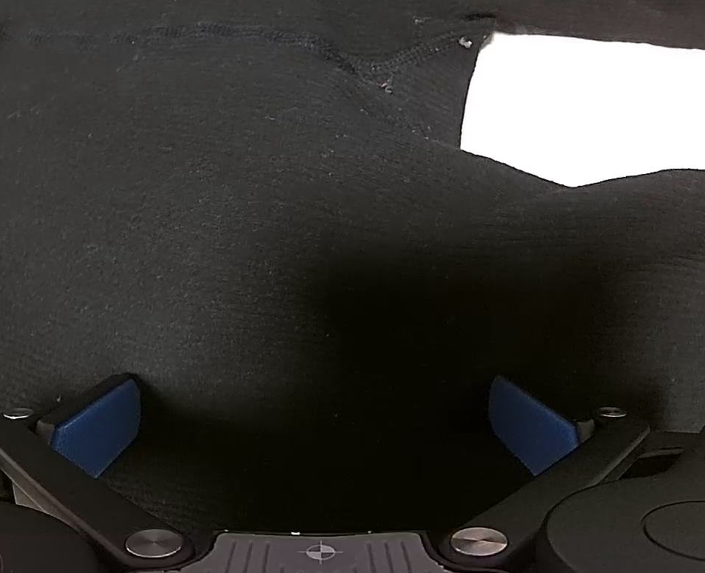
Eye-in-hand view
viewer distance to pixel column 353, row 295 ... 14.6 centimetres
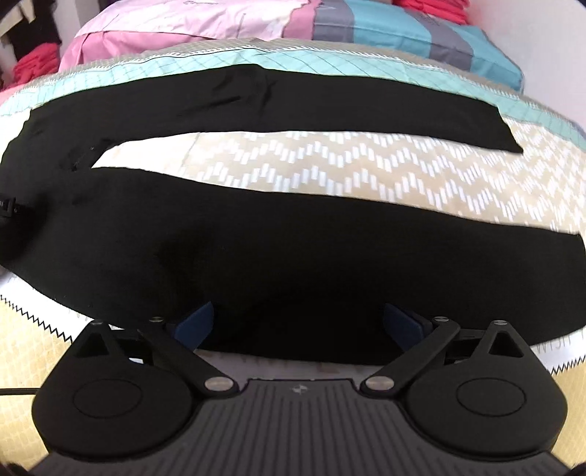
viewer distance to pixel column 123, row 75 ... 30.9 centimetres
